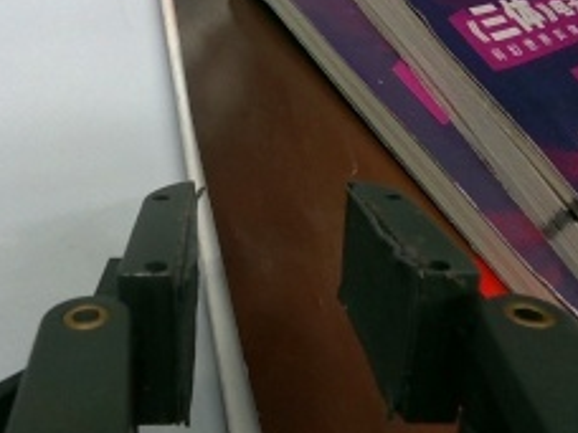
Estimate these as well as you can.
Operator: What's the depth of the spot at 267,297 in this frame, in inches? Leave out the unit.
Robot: 4.9
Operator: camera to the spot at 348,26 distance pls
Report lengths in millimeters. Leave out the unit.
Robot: 174
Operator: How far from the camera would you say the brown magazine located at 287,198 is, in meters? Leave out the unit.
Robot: 0.141
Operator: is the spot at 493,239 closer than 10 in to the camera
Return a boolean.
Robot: true
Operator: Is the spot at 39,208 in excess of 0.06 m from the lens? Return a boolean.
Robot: true
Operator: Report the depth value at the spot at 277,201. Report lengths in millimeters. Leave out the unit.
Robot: 140
